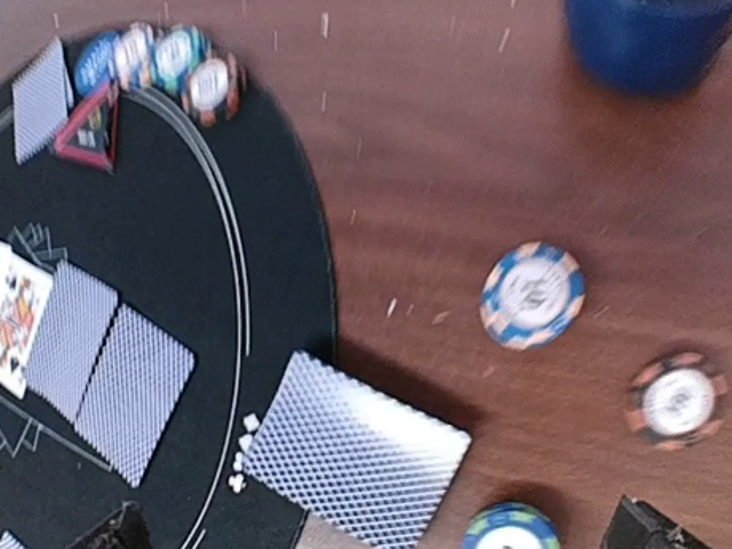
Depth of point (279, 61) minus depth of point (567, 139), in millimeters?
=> Point (279, 61) sits 59 mm further back.
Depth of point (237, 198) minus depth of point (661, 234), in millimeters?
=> Point (237, 198) sits 66 mm further back.
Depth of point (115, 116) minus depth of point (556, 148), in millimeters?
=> Point (115, 116) sits 87 mm further back.
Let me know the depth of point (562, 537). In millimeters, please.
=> Looks like 206 mm.
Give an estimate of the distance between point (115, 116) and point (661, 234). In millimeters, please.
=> Around 334 mm.
